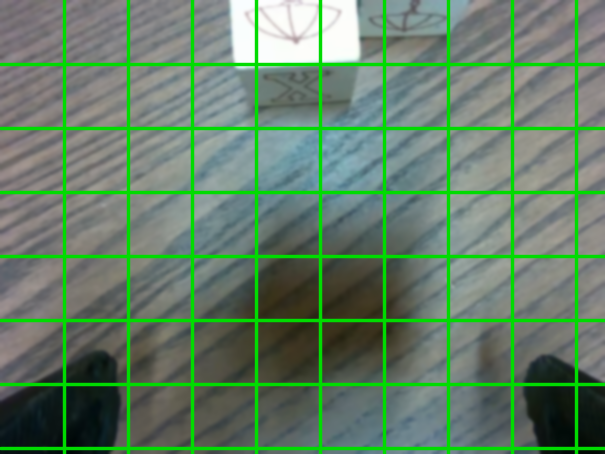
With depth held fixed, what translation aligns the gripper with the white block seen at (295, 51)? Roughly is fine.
Approximately 0 in to the left and 3 in up.
